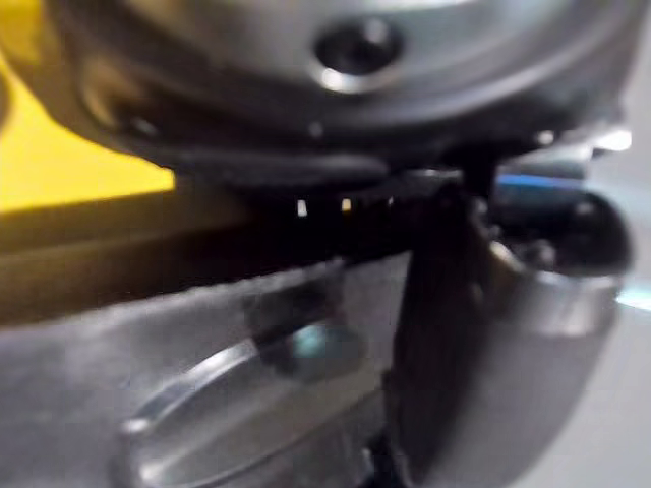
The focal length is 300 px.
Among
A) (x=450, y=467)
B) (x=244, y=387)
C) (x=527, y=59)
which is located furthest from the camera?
(x=244, y=387)

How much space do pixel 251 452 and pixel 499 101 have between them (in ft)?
0.360

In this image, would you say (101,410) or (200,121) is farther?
(101,410)

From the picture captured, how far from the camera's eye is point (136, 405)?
0.252 feet

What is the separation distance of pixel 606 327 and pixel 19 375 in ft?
0.357

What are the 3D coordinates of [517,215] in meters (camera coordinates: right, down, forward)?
(0.028, -0.007, 0.048)

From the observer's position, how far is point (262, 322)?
80 millimetres

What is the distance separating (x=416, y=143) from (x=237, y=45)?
29 mm

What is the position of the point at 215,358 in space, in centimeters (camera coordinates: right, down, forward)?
(-3.3, 2.5, 8.0)

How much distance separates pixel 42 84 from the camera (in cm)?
6.3

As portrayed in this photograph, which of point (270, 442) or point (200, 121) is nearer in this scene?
point (200, 121)

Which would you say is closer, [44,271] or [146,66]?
[146,66]

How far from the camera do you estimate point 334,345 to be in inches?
3.48

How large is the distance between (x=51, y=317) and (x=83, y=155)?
46mm

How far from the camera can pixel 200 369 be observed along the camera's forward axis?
3.13 inches

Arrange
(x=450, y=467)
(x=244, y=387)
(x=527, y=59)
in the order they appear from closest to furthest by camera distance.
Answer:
(x=527, y=59), (x=450, y=467), (x=244, y=387)

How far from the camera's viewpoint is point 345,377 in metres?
0.094

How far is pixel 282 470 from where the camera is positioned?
0.332 feet

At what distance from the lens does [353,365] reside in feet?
0.304

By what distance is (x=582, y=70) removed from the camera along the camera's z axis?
0.040 metres

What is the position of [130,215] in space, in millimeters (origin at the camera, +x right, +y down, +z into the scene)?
(-61, -14, 89)

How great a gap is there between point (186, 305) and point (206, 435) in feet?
0.137

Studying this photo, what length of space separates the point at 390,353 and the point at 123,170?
97mm
